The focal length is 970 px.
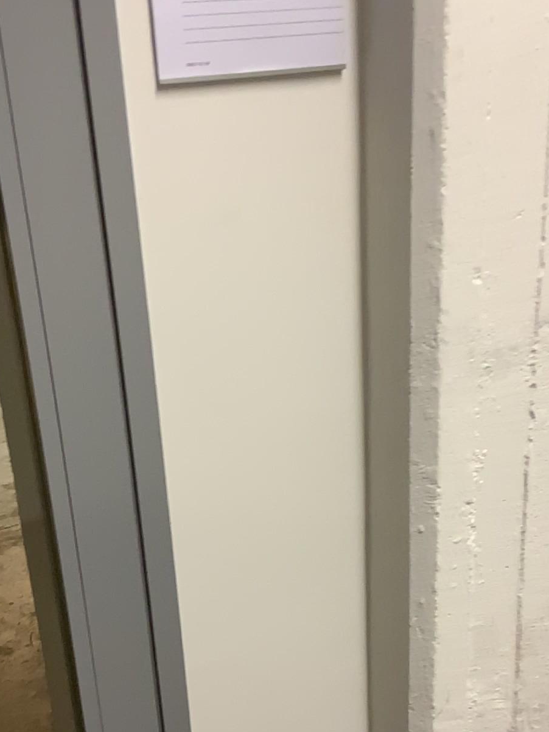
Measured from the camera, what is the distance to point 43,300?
3.17 ft

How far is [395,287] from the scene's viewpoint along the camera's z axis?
1.12 metres

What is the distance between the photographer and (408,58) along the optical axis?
100 cm

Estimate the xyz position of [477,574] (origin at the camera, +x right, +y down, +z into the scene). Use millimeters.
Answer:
(257, 263, 1215)

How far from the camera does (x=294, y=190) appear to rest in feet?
3.54

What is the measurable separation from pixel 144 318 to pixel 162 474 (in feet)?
0.59

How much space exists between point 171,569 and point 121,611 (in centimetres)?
7

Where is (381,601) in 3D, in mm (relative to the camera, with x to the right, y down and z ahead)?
(141, 309, 1257)

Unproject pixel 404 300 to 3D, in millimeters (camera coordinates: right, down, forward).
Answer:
(146, -73, 1102)

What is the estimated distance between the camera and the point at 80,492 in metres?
1.04

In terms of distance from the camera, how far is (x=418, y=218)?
40.9 inches

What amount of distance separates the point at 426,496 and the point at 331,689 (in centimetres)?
35

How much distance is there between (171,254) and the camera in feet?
3.39

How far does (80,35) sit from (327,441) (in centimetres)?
54

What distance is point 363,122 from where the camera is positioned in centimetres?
108

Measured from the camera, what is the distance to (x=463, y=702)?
1275mm
